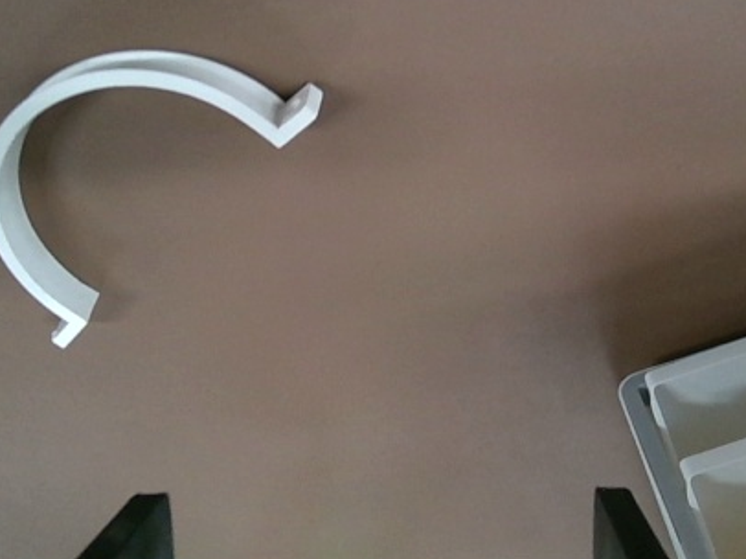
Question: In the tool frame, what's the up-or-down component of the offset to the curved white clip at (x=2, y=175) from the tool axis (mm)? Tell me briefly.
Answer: Go 75 mm up.

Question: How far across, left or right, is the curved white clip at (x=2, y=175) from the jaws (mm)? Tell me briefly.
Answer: 189 mm to the left.

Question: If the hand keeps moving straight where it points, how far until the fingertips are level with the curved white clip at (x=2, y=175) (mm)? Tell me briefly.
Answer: It's 170 mm.

